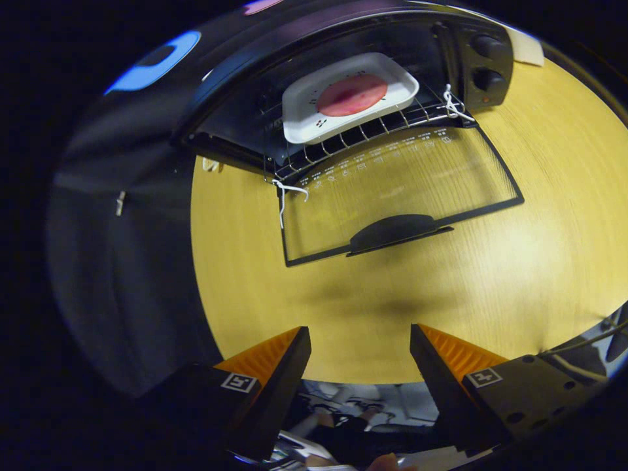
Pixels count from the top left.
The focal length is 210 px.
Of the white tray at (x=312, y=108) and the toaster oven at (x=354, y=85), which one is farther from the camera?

white tray

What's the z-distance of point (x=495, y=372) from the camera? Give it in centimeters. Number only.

4.5

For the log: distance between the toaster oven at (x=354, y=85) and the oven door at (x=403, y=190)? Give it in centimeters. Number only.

15.5

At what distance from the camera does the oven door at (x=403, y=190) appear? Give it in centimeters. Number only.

22.2

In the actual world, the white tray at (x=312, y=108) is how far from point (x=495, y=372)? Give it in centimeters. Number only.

29.7

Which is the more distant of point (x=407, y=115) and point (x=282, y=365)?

point (x=407, y=115)

